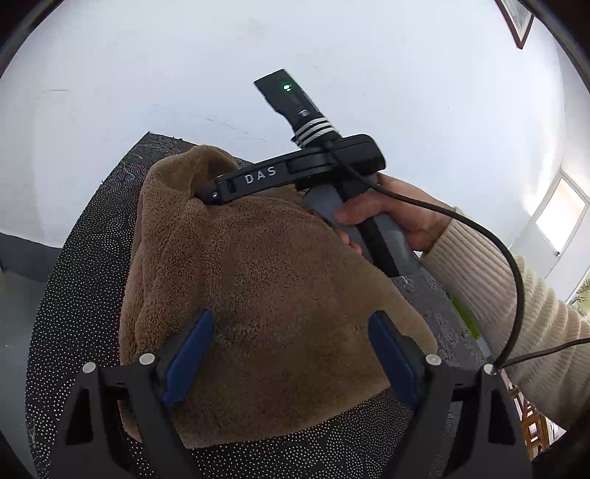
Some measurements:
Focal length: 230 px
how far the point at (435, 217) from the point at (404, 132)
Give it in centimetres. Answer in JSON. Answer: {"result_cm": 53.3}
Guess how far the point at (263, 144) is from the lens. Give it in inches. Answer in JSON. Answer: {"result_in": 19.0}
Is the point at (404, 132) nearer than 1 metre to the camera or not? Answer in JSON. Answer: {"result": true}
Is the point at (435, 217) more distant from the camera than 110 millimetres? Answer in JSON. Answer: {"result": true}
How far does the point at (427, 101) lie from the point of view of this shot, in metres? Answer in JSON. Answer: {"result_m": 0.459}
